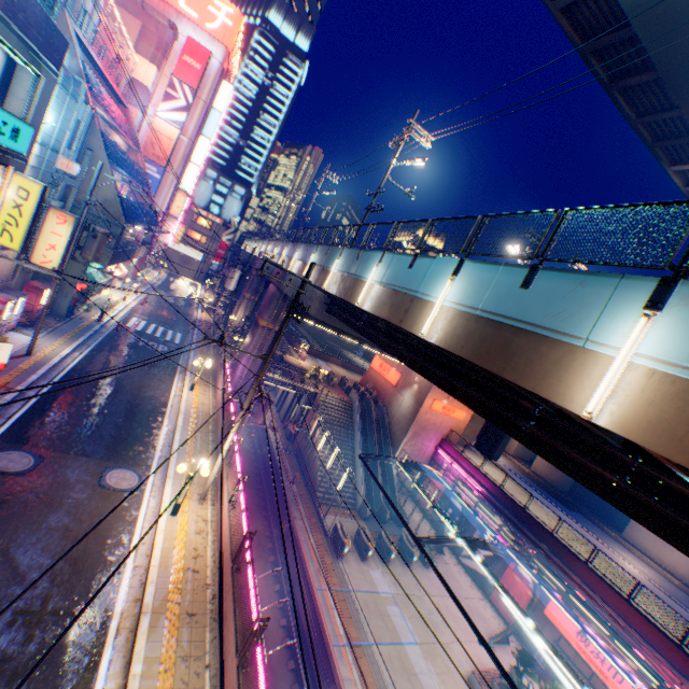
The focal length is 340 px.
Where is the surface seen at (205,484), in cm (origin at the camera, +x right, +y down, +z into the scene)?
(-574, 578, 1418)

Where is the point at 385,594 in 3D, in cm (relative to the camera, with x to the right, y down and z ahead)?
(261, 1575, 2167)

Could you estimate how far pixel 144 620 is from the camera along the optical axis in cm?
858

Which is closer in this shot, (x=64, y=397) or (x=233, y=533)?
(x=233, y=533)

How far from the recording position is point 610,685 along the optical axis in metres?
18.8

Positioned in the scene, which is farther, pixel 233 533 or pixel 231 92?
pixel 231 92

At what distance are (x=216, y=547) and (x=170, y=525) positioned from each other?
5.61 feet

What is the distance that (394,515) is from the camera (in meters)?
30.6

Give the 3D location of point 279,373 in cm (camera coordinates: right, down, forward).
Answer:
(-624, 273, 3300)

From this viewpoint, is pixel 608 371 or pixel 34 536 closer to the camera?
pixel 608 371

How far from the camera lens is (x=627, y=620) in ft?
63.5

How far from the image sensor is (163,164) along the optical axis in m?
39.3

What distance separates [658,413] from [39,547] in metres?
14.1

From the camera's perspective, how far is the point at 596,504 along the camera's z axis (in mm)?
41344

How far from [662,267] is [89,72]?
30.9m

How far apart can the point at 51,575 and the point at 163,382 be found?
13.6 metres

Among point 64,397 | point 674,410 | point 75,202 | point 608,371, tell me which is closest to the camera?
point 674,410

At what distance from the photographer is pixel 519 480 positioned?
37.8 m

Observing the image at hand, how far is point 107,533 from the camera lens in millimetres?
10492

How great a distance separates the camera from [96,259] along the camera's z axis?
16656mm

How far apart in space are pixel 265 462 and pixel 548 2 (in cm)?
3492

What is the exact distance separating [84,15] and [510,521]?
144 feet

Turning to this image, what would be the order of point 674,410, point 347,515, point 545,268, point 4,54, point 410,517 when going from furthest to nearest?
point 410,517
point 347,515
point 4,54
point 545,268
point 674,410
